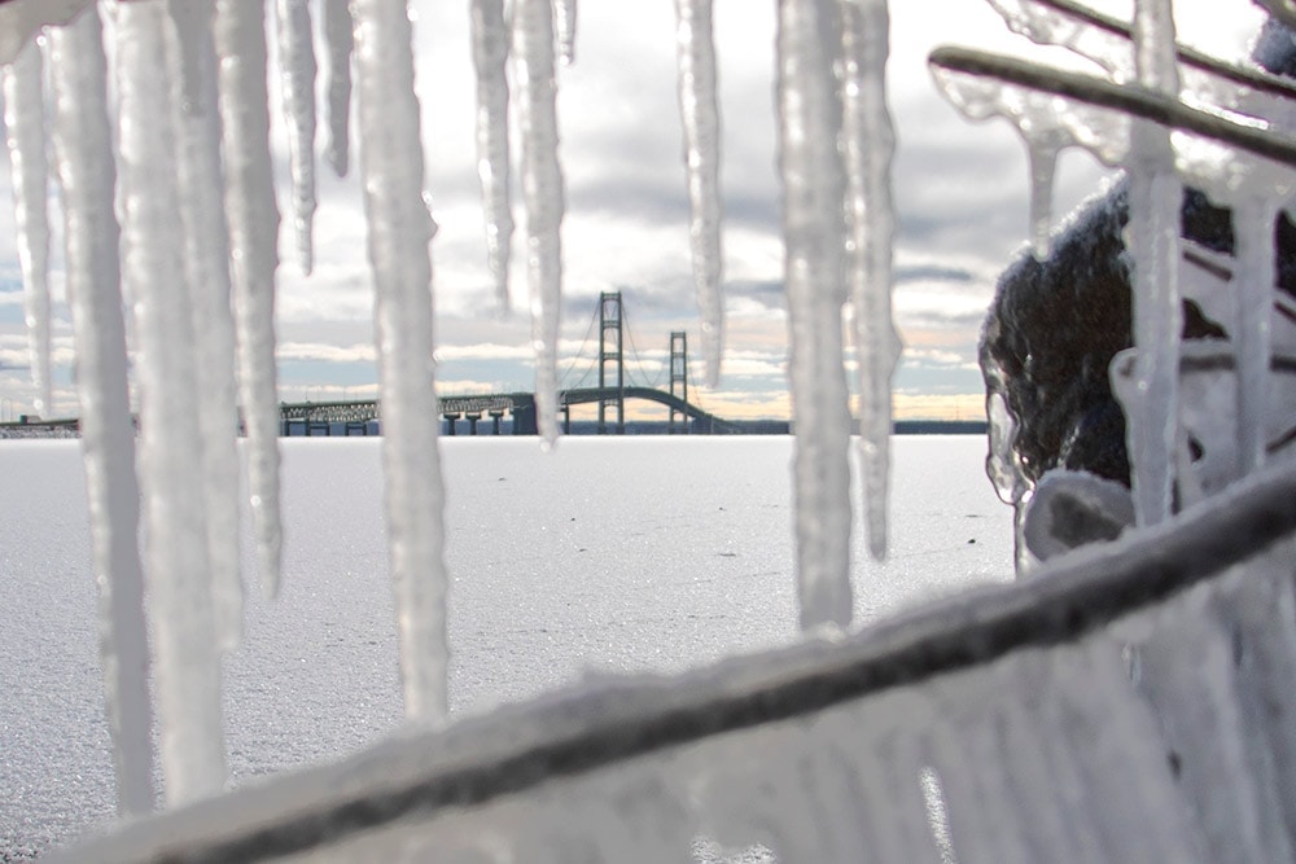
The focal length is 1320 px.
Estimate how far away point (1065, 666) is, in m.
0.474
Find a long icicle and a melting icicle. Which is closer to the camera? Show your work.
Long icicle: at (106, 397), depth ≈ 55.5 cm
Melting icicle: at (1253, 325), depth ≈ 65.2 cm
Depths: 55.5 < 65.2
Answer: long icicle
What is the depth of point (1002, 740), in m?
0.469
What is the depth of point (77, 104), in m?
0.567
